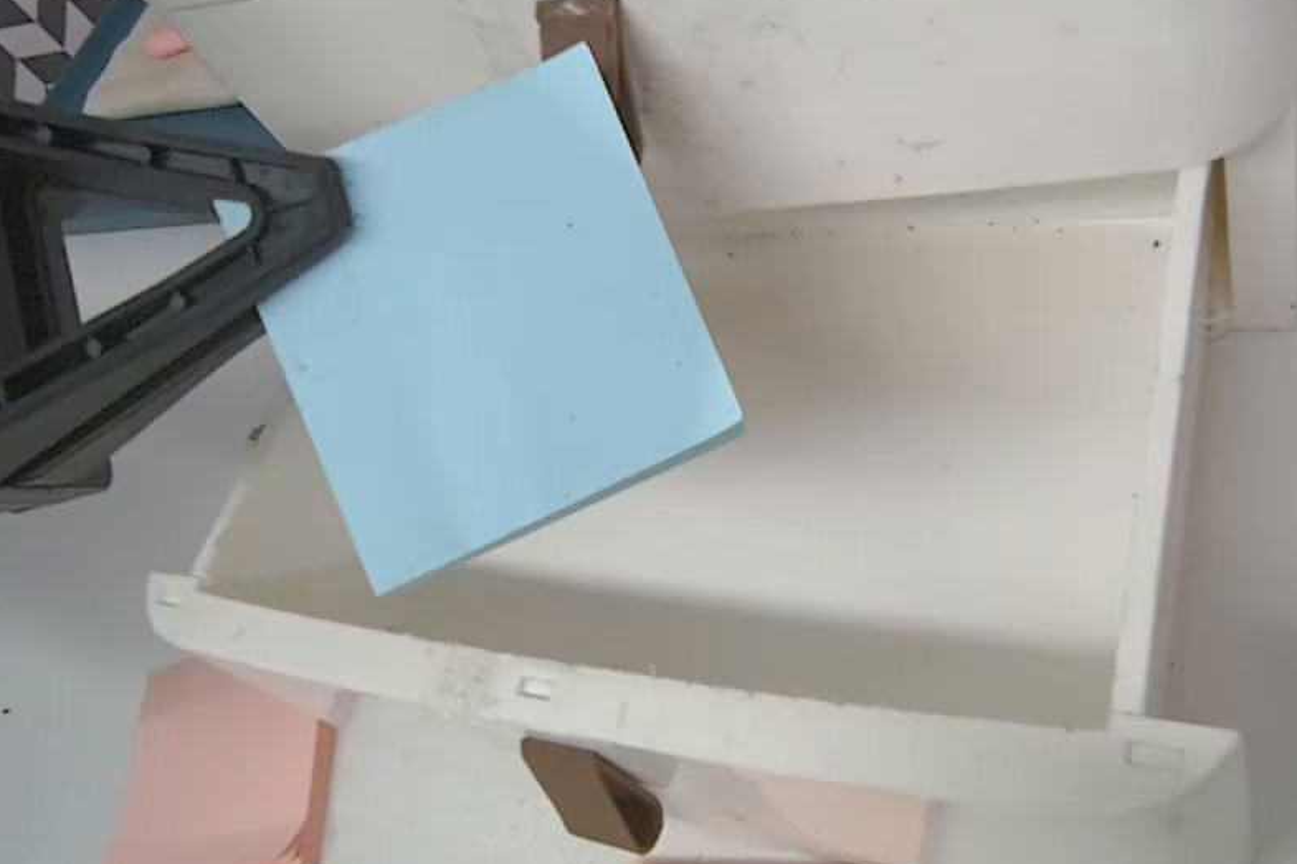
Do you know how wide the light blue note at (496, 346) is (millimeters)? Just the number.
80
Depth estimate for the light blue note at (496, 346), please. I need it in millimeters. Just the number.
214
